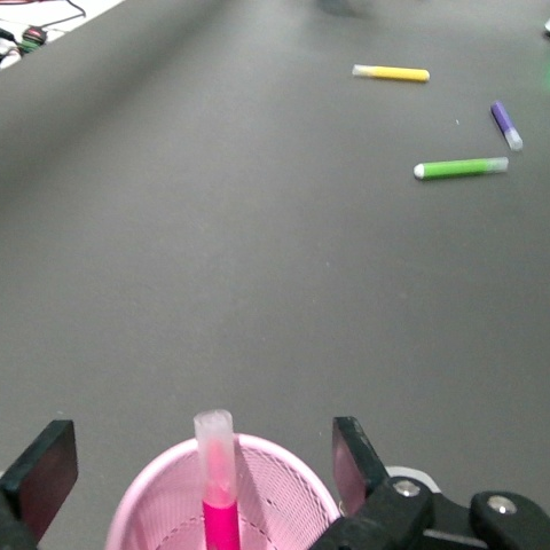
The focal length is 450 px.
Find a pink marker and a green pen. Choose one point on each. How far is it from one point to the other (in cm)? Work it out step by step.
Pink marker: pixel (213, 424), depth ≈ 20.0 cm
Green pen: pixel (473, 166), depth ≈ 54.4 cm
Difference across the image ≈ 36.8 cm
Depth difference = 54.4 - 20.0 = 34.4 cm
Total distance = √(difference across the image² + depth difference²) = √(36.8² + 34.4²) = 50.4 cm
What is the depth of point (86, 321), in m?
0.347
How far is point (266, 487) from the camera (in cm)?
21.2
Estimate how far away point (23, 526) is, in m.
0.087
